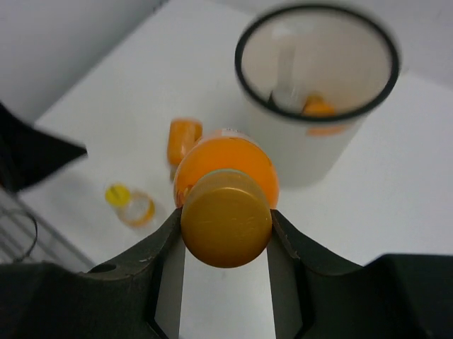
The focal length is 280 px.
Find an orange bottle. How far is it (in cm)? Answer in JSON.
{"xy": [225, 150], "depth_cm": 15.8}
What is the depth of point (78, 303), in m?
0.047
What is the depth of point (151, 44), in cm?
71.5
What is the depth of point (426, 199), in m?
0.487
